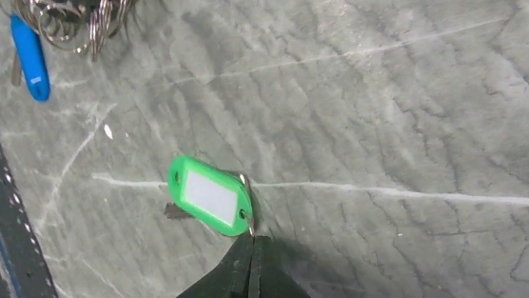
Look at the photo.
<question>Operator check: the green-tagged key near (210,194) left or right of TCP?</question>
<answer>Left.</answer>
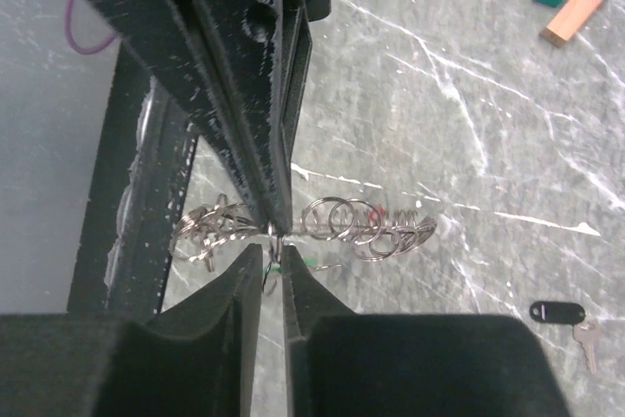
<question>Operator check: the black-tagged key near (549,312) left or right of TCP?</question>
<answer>Right.</answer>
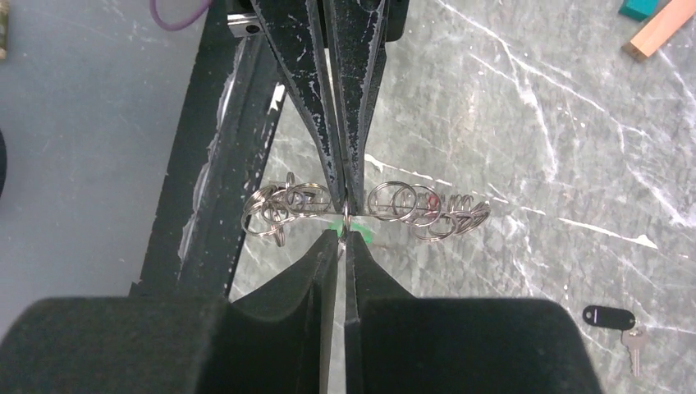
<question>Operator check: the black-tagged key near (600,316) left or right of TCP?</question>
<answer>Right.</answer>
